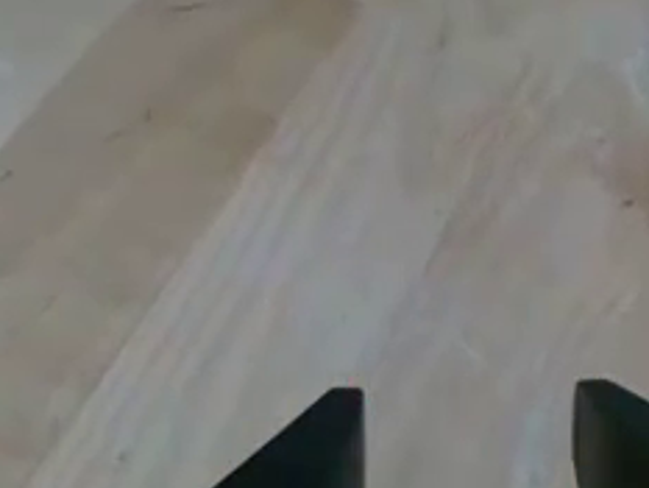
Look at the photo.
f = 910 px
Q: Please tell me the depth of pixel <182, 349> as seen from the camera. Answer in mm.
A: 183 millimetres
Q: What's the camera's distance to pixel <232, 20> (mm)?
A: 232 millimetres
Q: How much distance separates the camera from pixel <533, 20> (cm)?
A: 25.0 centimetres
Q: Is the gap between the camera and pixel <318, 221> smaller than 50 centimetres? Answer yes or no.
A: Yes
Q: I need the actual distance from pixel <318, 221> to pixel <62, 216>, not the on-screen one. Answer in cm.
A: 5.5 centimetres
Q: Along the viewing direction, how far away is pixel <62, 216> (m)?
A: 0.194 metres
